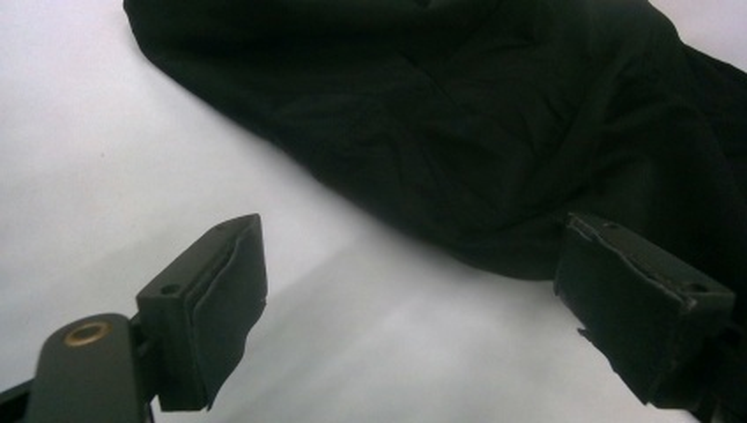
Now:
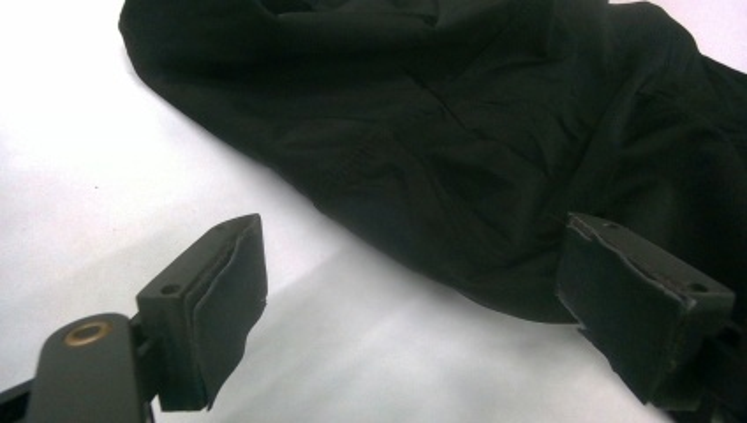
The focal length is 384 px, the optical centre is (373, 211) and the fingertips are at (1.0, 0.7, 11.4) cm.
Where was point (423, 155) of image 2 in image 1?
[415, 128]
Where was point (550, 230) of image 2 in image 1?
[535, 201]
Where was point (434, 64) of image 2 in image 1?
[426, 48]
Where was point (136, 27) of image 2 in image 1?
[141, 5]
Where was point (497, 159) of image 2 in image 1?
[486, 133]
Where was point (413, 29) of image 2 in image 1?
[406, 10]
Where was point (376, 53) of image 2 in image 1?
[370, 35]
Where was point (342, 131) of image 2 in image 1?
[338, 106]
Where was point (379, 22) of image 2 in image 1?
[374, 4]
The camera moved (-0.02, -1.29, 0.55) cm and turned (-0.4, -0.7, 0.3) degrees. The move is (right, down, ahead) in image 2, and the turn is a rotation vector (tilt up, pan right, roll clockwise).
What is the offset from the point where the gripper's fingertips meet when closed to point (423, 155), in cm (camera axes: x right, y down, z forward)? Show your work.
Match in image 1: (415, 128)
Lens distortion: small
Without the rotation = (415, 128) rotated by (0.4, 0.7, -0.3) degrees = (419, 125)
Shift in y = 125 - 155 = -30 px
Pixels from centre = 125 - 211 = -86 px
Depth = (focal length * move down - pixels from centre * move ahead) / shift = (384 * (-1.29) - (-86) * 0.55) / (-30) = (-495.36 - (-47.3)) / (-30) = -448.06 / (-30) = 14.9 cm
Right of the camera = (x - centre x) * depth / focal length = (423 - 373) * 14.9 / 384 = 1.9 cm
Down from the camera = (y - centre y) * depth / focal length = (155 - 211) * 14.9 / 384 = -2.2 cm
Offset = (right, down, depth) - fingertips = (1.9, -2.2, 14.9) - (1.0, 0.7, 11.4) = (0.9, -2.9, 3.5) cm
Would the fingertips close on that exact spot? no
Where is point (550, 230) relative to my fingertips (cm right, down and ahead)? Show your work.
Match in image 1: (535, 201)
Lens distortion: small
Without the rotation = (535, 201) rotated by (0.4, 0.7, -0.3) degrees = (541, 197)
Shift in y = 197 - 230 = -33 px
Pixels from centre = 197 - 211 = -14 px
Depth = (focal length * move down - pixels from centre * move ahead) / shift = (384 * (-1.29) - (-14) * 0.55) / (-33) = (-495.36 - (-7.7)) / (-33) = -487.66 / (-33) = 14.8 cm
Right of the camera = (x - centre x) * depth / focal length = (550 - 373) * 14.8 / 384 = 6.8 cm
Down from the camera = (y - centre y) * depth / focal length = (230 - 211) * 14.8 / 384 = 0.7 cm
Offset = (right, down, depth) - fingertips = (6.8, 0.7, 14.8) - (1.0, 0.7, 11.4) = (5.8, 0.0, 3.4) cm
Would the fingertips close on that exact spot? no
